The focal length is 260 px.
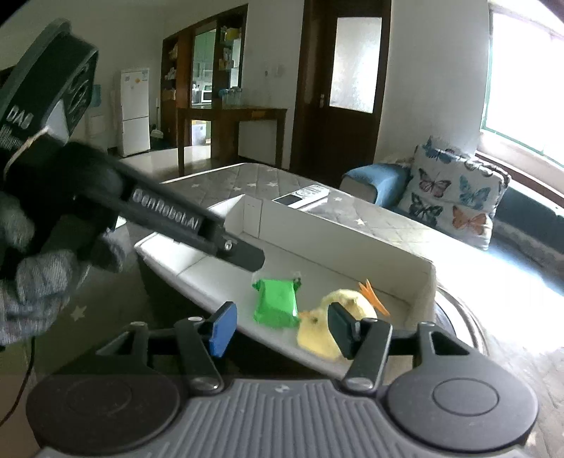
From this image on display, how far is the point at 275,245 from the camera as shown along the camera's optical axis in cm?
38.6

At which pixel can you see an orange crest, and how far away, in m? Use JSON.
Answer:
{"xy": [372, 297], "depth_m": 0.245}

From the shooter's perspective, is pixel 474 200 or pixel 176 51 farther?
pixel 176 51

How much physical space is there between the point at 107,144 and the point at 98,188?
4600 millimetres

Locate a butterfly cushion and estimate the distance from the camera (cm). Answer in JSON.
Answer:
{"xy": [454, 190], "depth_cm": 125.7}

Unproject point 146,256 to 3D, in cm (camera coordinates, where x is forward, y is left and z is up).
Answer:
(22.9, 13.1, -1.2)

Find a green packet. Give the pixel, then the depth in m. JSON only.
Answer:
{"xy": [277, 303], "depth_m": 0.249}

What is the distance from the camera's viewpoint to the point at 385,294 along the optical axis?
315mm

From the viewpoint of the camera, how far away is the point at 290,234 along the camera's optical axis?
36.2 cm

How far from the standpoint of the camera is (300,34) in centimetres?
186.4

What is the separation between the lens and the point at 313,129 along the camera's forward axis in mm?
2425

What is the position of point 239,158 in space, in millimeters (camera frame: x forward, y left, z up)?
(2956, 505, 1015)

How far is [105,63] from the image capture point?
2.675 meters

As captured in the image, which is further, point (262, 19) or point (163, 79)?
point (163, 79)

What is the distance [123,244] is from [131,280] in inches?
3.93

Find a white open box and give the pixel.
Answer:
(317, 215)

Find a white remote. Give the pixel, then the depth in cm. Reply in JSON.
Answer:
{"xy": [302, 196], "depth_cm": 53.9}

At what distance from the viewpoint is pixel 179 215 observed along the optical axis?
0.344 ft

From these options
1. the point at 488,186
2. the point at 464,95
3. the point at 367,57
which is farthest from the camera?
the point at 367,57

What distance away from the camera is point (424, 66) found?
1354 mm

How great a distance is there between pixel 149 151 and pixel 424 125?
380.4 cm

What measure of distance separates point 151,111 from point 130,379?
4828 mm
